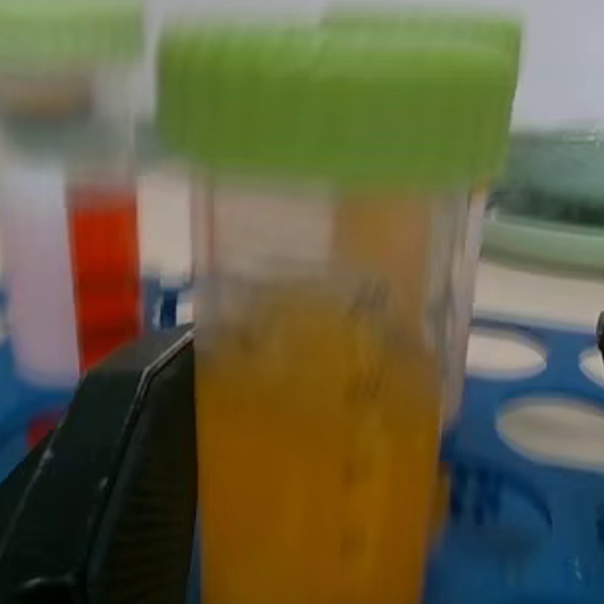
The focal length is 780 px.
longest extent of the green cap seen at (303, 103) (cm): 3.2
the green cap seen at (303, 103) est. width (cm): 1.3
